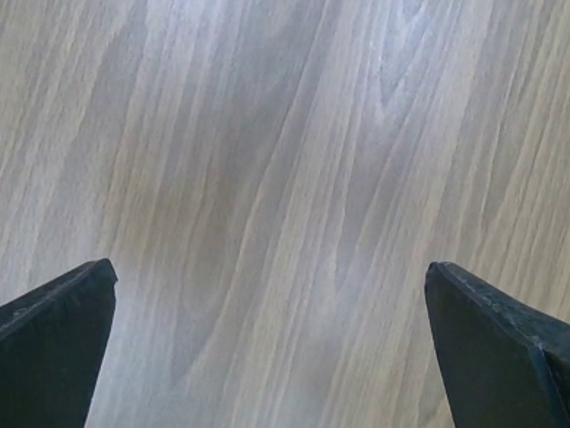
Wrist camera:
the spot at (404,269) distance to camera (inches) ... 12.0
camera-to-spot at (84,383) distance (inches) ... 5.2
Distance (the spot at (404,31), the spot at (393,79)) (inches) ... 1.0
camera range to the spot at (393,79) (inches) ... 11.6
